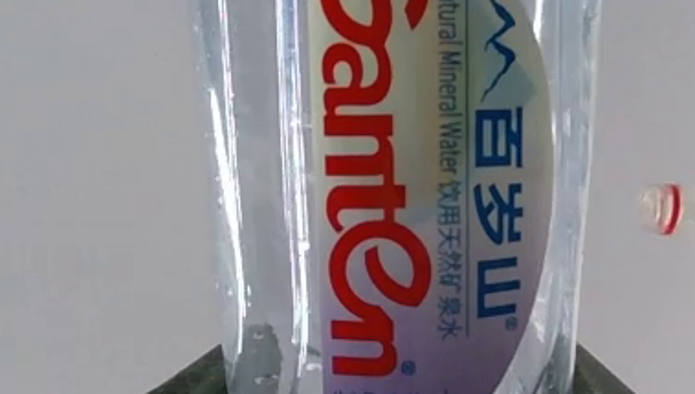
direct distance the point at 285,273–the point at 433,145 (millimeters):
22
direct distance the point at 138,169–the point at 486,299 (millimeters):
734
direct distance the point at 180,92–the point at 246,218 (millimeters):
736
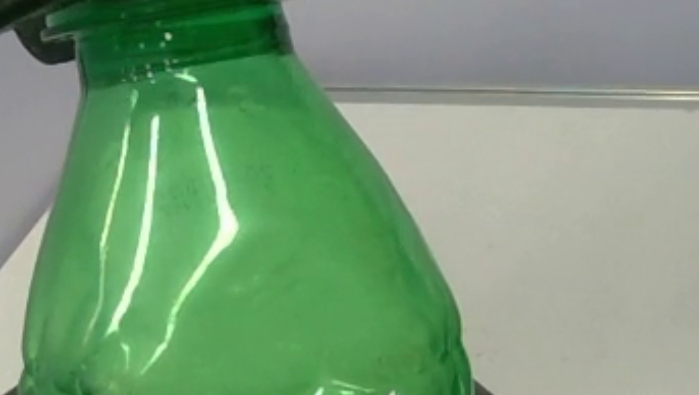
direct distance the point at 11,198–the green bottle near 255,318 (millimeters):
841
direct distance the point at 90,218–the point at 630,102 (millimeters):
764
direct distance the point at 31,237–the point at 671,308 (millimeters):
599
